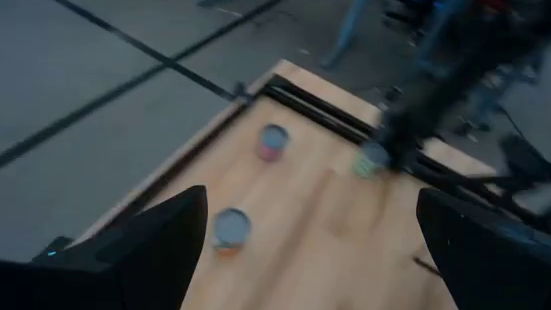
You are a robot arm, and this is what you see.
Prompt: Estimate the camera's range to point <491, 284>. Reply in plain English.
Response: Seen from the camera, point <491, 284> lies at a depth of 7.3 cm.

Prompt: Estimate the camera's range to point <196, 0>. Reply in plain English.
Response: Seen from the camera, point <196, 0> lies at a depth of 288.3 cm.

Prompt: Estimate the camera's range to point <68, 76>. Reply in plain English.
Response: Seen from the camera, point <68, 76> lies at a depth of 197.9 cm.

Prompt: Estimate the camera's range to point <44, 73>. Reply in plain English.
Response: Seen from the camera, point <44, 73> lies at a depth of 195.0 cm.

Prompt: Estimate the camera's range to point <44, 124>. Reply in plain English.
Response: Seen from the camera, point <44, 124> lies at a depth of 172.3 cm.

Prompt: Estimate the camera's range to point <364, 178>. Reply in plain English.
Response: Seen from the camera, point <364, 178> lies at a depth of 76.0 cm.

